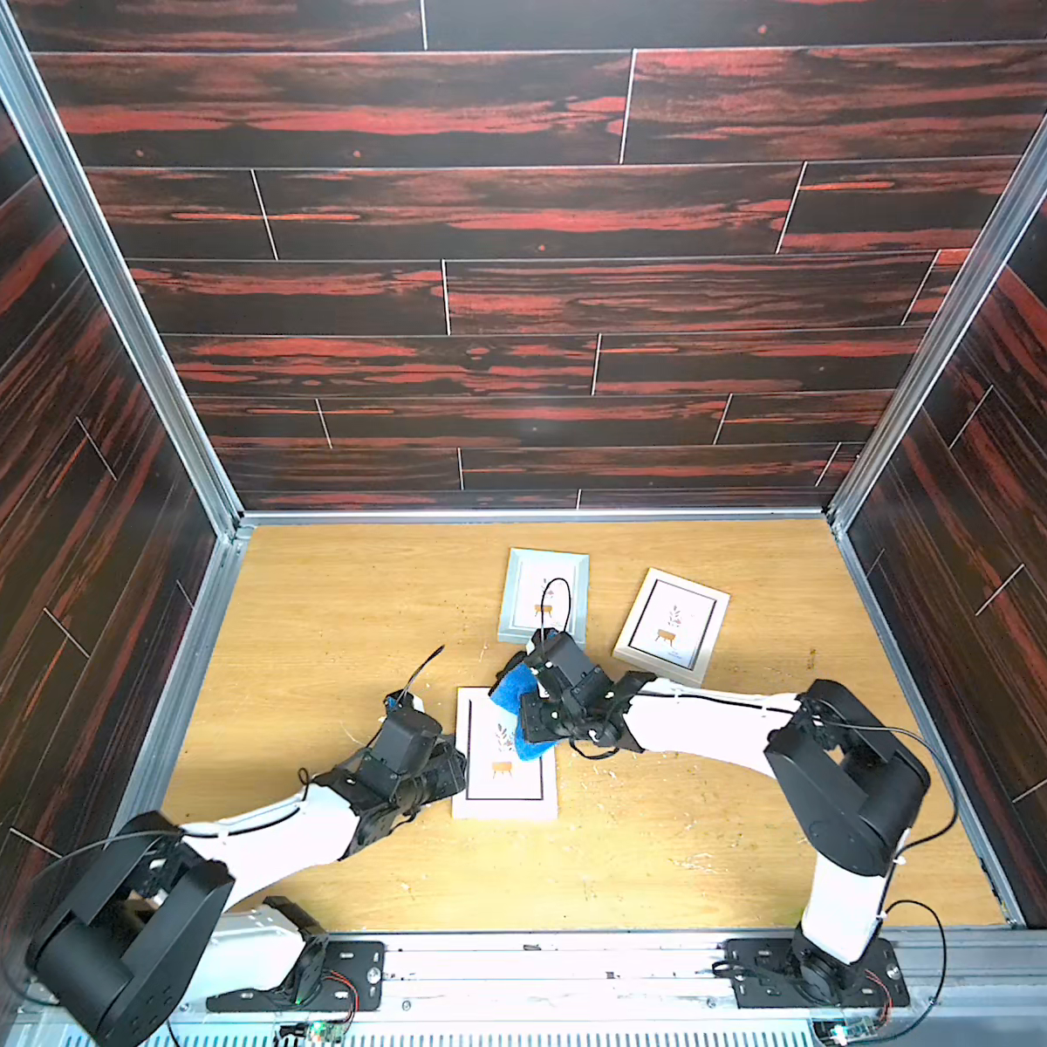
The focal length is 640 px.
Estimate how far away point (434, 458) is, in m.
1.149
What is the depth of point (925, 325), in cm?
96.4
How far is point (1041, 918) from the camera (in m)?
0.808
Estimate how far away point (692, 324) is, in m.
0.941
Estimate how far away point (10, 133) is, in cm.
73.1
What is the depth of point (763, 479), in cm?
120.3
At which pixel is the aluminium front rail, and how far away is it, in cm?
(475, 988), 75.1 cm
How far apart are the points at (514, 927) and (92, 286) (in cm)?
101.6
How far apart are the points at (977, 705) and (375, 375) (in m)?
1.017
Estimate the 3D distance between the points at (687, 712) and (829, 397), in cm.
72.5
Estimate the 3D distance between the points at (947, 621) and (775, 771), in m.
0.666
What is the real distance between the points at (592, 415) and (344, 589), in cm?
52.5
